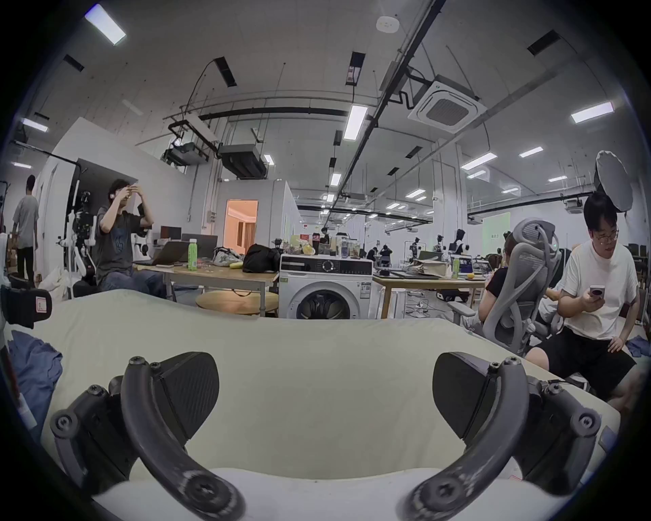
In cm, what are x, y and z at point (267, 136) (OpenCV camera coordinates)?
(-209.5, -444.4, 579.8)

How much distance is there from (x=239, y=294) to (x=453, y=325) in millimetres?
1553

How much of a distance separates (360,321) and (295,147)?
7.536m

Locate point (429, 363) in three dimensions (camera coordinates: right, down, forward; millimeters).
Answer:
(315, 312, 478)

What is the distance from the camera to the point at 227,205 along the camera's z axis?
5.590m

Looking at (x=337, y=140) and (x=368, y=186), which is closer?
(x=337, y=140)

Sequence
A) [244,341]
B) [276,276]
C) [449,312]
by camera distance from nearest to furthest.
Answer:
[244,341] → [276,276] → [449,312]

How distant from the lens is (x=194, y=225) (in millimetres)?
4925

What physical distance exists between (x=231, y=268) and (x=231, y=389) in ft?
3.007

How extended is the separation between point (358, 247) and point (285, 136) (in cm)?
656.9

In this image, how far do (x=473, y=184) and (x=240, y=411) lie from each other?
28.979 ft

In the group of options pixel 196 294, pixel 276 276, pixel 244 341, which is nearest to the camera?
pixel 244 341

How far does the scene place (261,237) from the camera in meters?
5.842

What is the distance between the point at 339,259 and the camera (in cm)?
118.0

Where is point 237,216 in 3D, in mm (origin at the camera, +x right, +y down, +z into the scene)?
(-2997, -1503, 6007)

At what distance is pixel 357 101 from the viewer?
3.333 metres

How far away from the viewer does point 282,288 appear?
3.782 ft

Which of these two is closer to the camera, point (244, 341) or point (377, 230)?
point (244, 341)

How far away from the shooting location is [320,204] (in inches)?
319.12

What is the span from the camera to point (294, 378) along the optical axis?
41.6 centimetres

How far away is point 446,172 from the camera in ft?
17.333

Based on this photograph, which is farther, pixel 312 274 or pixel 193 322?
pixel 312 274

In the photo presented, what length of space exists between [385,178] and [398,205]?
1.428 m
